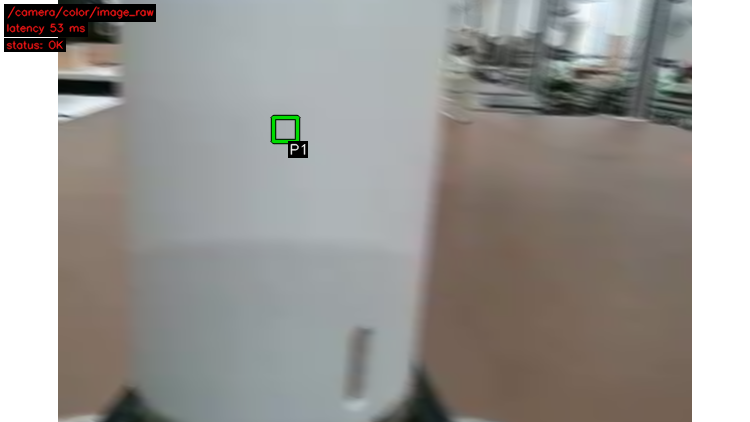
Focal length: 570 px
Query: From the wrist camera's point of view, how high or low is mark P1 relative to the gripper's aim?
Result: Up 0.07m
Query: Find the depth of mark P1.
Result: 0.09m
